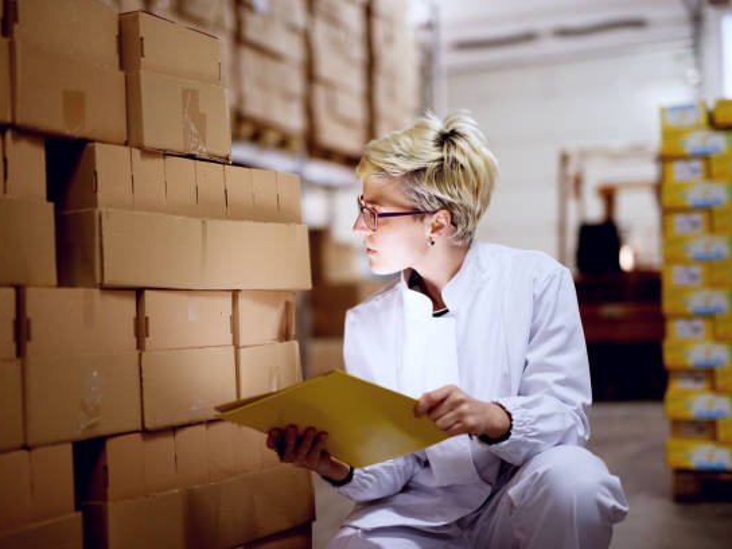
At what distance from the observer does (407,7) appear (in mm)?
5979

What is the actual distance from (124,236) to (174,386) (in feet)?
1.18

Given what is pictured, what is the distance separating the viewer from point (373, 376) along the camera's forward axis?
6.51 feet

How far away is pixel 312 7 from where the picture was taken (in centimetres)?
472

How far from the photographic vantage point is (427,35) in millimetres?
7746

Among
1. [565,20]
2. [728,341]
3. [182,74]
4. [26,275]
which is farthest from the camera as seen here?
[565,20]

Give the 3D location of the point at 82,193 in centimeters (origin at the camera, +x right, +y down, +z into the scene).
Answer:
(-60, -17, 164)

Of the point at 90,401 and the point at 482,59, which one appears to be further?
the point at 482,59

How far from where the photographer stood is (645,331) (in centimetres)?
643

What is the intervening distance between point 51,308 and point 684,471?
274cm

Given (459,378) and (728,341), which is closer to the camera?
(459,378)

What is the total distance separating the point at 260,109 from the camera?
419 cm

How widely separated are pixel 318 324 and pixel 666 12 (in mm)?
5680

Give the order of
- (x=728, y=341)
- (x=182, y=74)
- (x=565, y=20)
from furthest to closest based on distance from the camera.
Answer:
(x=565, y=20)
(x=728, y=341)
(x=182, y=74)

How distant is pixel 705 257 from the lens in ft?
10.8

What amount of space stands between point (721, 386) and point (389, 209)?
2023mm

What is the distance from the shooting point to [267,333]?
77.7 inches

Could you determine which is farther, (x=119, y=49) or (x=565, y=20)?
(x=565, y=20)

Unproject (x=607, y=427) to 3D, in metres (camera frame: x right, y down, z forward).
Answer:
(1.63, 1.03, 5.28)

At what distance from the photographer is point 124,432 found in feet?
5.39

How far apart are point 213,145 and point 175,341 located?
48 centimetres

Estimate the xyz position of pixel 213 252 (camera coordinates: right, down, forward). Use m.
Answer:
(-0.36, -0.05, 1.81)

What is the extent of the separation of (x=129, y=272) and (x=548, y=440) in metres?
0.97
